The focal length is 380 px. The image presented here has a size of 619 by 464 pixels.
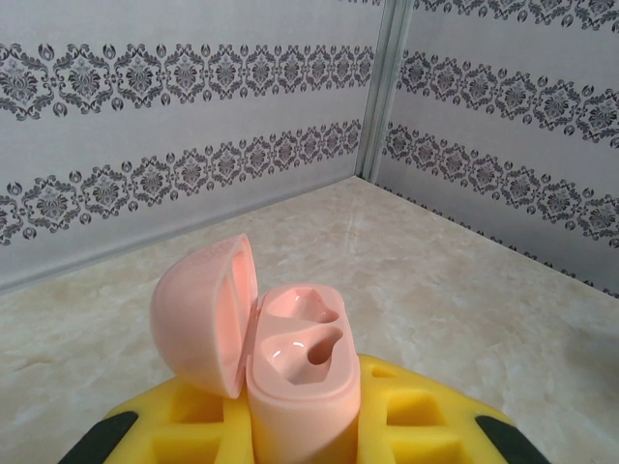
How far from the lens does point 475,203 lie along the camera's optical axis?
26.90 inches

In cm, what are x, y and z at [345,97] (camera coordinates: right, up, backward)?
(7.9, 25.5, -70.0)

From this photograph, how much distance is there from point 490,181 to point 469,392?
0.415m

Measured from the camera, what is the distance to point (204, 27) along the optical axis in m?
0.466

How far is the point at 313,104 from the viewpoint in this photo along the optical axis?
0.654 metres

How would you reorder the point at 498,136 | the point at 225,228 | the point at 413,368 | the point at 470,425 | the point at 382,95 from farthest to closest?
1. the point at 382,95
2. the point at 498,136
3. the point at 225,228
4. the point at 413,368
5. the point at 470,425

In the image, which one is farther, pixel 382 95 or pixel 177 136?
pixel 382 95

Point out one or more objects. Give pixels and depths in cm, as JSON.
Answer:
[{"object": "lid", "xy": [205, 324], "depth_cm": 6.4}]

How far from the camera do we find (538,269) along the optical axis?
549 millimetres

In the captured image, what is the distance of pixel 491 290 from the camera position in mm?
497

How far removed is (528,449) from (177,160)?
20.78 inches

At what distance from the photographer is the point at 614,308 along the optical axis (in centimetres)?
48.8

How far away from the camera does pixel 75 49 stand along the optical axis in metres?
0.386

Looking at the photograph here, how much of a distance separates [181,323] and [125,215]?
1.610 ft

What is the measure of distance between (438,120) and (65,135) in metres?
0.583

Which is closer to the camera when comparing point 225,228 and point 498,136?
point 225,228

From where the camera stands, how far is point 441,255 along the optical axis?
1.818 ft

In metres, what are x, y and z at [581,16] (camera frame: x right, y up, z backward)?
(0.369, 0.289, -0.499)
